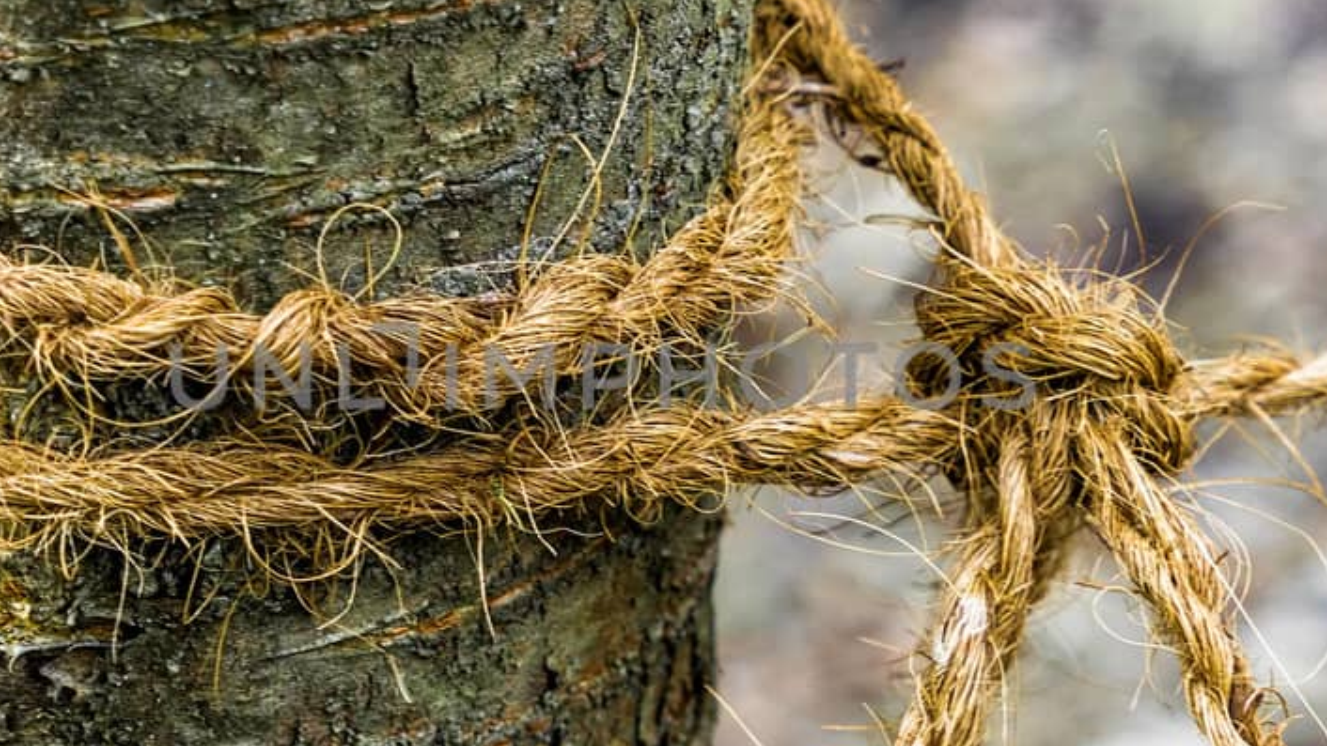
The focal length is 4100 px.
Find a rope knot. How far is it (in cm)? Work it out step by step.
Location: (1061, 352)
Edges: (927, 288), (1198, 438)
Size in the image = √((1198 - 927)² + (438 - 288)²) = 310 px
Actual size ≈ 3.2 cm
Depth = focal length × actual size / size in the image = 4100 × 3.2 / 310 = 42.3 cm
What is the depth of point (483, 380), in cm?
39.2
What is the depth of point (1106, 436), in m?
0.423
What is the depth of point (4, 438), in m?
0.390
